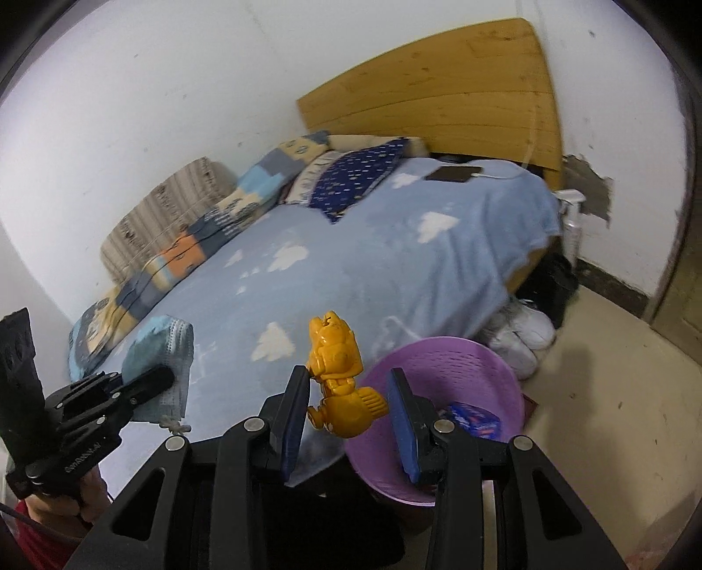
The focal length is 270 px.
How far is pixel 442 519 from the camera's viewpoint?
0.044 metres

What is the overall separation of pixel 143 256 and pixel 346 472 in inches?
50.13

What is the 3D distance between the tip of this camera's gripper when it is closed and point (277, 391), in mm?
296

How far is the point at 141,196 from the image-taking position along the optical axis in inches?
40.44

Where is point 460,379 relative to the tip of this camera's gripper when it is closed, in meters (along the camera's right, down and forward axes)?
(0.169, 0.078, 0.232)

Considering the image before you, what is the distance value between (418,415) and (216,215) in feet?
3.689

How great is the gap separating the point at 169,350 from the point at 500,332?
631 millimetres

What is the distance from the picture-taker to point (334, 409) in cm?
11.4

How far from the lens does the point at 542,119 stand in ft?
1.226

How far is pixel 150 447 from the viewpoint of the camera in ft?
1.297

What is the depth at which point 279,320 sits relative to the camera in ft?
1.662

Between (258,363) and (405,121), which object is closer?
(258,363)

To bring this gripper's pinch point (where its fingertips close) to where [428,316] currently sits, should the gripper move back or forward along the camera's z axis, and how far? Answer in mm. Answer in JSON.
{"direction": "forward", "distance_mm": 272}

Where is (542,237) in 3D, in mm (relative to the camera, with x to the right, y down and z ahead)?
(403, -131, 431)

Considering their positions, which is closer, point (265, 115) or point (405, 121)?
point (405, 121)

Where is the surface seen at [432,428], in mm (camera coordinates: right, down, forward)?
(28, 41, 77)

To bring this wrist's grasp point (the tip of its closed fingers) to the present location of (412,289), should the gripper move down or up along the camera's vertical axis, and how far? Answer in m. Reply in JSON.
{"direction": "up", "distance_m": 0.057}

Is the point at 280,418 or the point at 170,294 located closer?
the point at 280,418

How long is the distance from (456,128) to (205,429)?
0.930 metres

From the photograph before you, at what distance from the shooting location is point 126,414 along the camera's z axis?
11.0cm

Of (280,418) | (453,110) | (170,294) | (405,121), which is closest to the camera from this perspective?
(280,418)

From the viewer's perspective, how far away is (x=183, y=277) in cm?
99.2

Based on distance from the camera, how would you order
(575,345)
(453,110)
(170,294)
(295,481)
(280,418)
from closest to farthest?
(280,418) < (295,481) < (575,345) < (453,110) < (170,294)

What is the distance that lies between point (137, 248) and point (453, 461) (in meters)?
1.451

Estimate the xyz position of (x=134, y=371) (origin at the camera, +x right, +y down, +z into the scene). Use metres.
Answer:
(-0.149, 0.049, 0.142)

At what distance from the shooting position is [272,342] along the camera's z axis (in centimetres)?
46.9

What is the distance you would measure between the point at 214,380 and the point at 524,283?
738 mm
